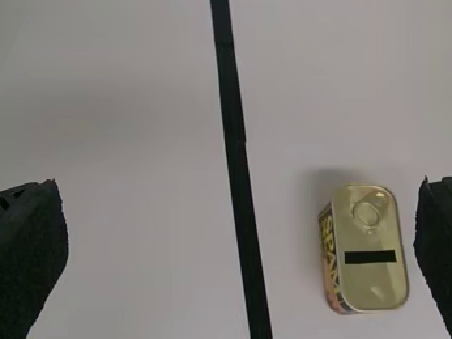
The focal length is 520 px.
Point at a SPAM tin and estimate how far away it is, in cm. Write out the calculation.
Location: (367, 285)
Edge pixels: (357, 184), (368, 310)
Span in pixels = sqrt((368 - 357)^2 + (310 - 184)^2) = 126 px
Real span: about 9.9 cm
Depth = focal length * real span / span in pixels = 520 * 9.9 / 126 = 40.9 cm
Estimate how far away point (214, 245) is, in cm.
42.4
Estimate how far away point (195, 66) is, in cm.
48.3
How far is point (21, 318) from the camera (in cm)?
9.4
